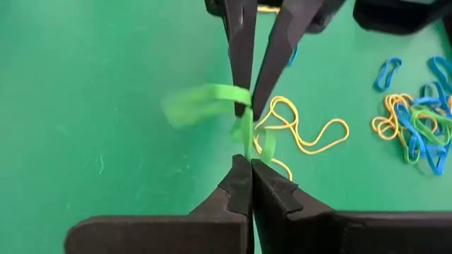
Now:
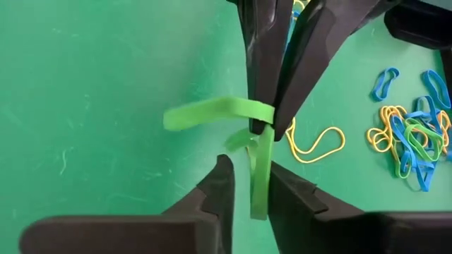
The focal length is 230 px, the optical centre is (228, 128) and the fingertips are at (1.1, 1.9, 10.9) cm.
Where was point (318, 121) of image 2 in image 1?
[321, 114]
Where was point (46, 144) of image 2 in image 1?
[88, 150]
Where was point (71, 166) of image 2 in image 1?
[108, 167]
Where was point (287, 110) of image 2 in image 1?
[262, 92]
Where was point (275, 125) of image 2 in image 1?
[253, 106]
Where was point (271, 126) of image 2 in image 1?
[250, 108]
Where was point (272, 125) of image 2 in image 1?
[251, 107]
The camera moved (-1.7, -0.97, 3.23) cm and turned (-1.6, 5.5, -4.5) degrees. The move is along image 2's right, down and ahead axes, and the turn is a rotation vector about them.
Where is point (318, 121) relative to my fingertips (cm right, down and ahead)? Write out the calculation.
Same point in image 1: (321, 114)
Lens distortion: small
With the camera's turn undone = (321, 114) rotated by (1.6, -5.5, 4.5) degrees = (297, 114)
Disparity in x = 297 - 318 = -21 px
Pixels from centre = 297 - 228 = 69 px
Depth = (focal length * move right - pixels from centre * move ahead) / disparity = (230 * (-1.7) - 69 * 3.23) / (-21) = (-391 - 222.87) / (-21) = -613.87 / (-21) = 29.2 cm
Right of the camera = (x - centre x) * depth / focal length = (318 - 228) * 29.2 / 230 = 11.4 cm
Down from the camera = (y - centre y) * depth / focal length = (121 - 128) * 29.2 / 230 = -0.9 cm
From the fingertips = (right, down, depth) - fingertips = (11.4, -0.9, 29.2) - (1.1, 1.9, 10.9) = (10.3, -2.8, 18.3) cm
Would closing now pinch that exact spot? no
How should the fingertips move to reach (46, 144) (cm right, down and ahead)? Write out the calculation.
Same point in image 1: (88, 150)
Lens distortion: small
With the camera's turn undone = (88, 150) rotated by (1.6, -5.5, 4.5) degrees = (55, 132)
Disparity in y = 132 - 144 = -12 px
Pixels from centre = 132 - 128 = 4 px
Depth = (focal length * move down - pixels from centre * move ahead) / disparity = (230 * (-0.97) - 4 * 3.23) / (-12) = (-223.1 - 12.92) / (-12) = -236.02 / (-12) = 19.7 cm
Right of the camera ~ -15.8 cm
Down from the camera ~ 1.4 cm
From the fingertips = (right, down, depth) - fingertips = (-15.8, 1.4, 19.7) - (1.1, 1.9, 10.9) = (-16.9, -0.5, 8.8) cm
Would closing now pinch that exact spot? no
